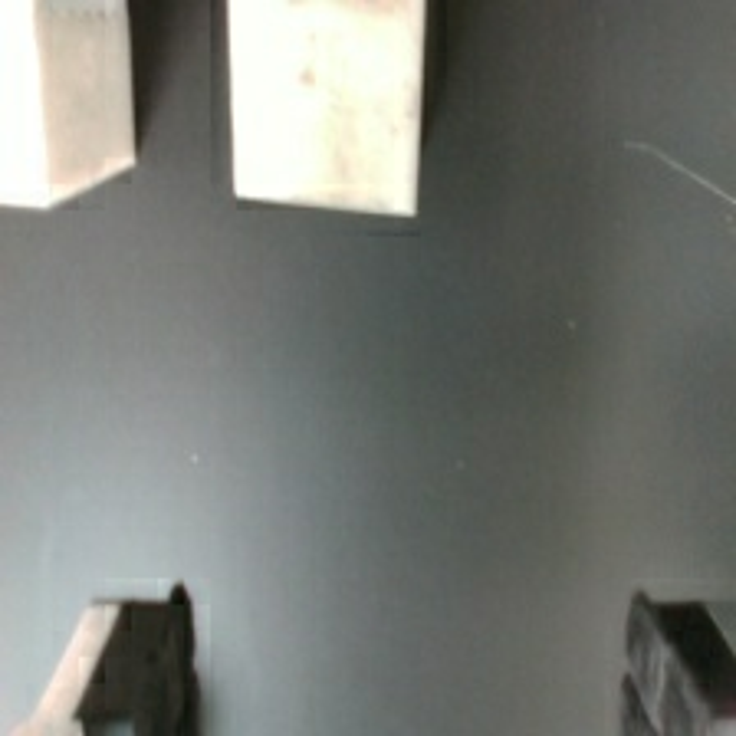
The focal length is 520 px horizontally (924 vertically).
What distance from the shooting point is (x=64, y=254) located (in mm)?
124

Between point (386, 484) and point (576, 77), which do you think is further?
point (386, 484)

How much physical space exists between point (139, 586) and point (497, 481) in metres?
0.096

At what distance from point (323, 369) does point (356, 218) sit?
2.2 centimetres

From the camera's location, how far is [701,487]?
4.73 inches

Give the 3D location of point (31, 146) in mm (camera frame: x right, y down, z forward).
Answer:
(-59, -21, 90)

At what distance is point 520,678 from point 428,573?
29 mm

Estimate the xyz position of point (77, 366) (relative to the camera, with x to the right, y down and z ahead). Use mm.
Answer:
(-74, 1, 130)

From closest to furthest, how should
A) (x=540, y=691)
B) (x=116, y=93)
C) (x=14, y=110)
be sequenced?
(x=14, y=110) → (x=116, y=93) → (x=540, y=691)

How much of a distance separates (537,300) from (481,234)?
15mm

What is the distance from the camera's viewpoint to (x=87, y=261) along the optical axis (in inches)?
4.89

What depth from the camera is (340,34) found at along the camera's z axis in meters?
0.080

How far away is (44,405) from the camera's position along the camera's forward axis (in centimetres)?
13.3

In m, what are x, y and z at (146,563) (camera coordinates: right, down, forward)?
(-0.061, 0.030, 0.139)

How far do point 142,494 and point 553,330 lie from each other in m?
0.104

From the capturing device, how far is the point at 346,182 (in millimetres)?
84

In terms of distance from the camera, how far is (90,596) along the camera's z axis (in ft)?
0.468

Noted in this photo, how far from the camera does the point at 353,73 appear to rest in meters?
0.081

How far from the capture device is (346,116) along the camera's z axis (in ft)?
0.270

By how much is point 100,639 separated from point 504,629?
95mm

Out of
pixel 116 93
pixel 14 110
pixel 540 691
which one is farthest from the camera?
pixel 540 691

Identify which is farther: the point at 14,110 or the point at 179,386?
the point at 179,386

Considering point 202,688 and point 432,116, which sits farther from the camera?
point 202,688
